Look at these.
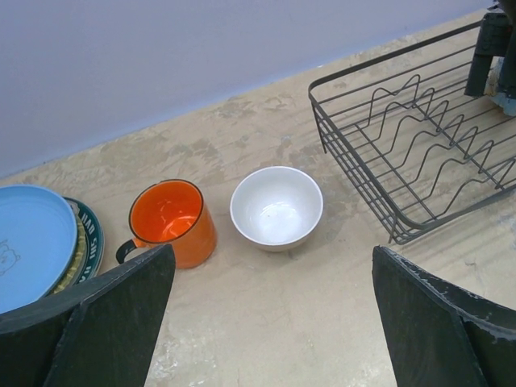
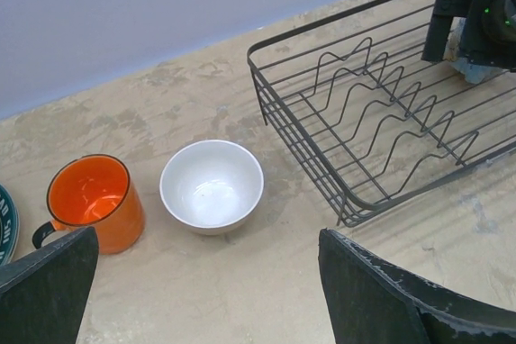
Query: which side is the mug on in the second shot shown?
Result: left
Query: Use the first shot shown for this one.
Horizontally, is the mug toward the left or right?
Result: left
